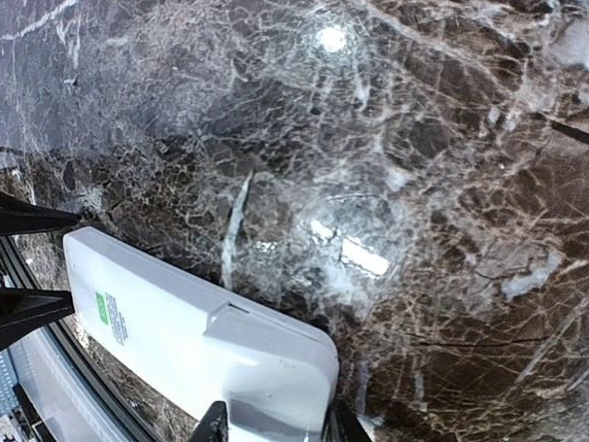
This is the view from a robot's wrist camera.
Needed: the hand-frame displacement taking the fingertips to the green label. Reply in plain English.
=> Travel 7.7 cm to the left, 0.4 cm up and 5.0 cm forward.
